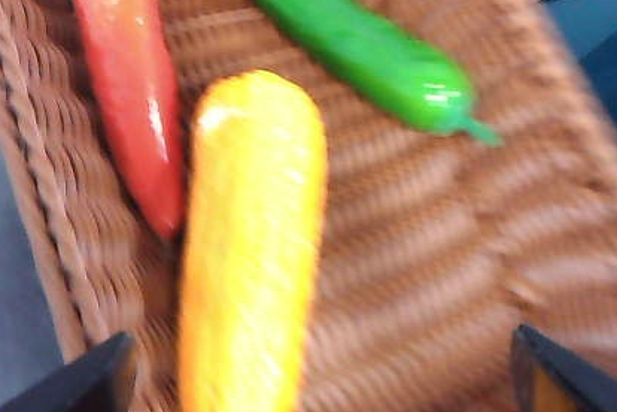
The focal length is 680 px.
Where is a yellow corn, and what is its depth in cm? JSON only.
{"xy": [260, 150], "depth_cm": 23.1}
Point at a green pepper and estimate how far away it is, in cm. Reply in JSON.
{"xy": [406, 75], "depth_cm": 26.7}
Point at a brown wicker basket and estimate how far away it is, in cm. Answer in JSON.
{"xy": [458, 239], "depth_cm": 28.3}
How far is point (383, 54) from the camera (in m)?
0.271
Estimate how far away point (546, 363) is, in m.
0.104
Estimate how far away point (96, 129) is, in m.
0.250
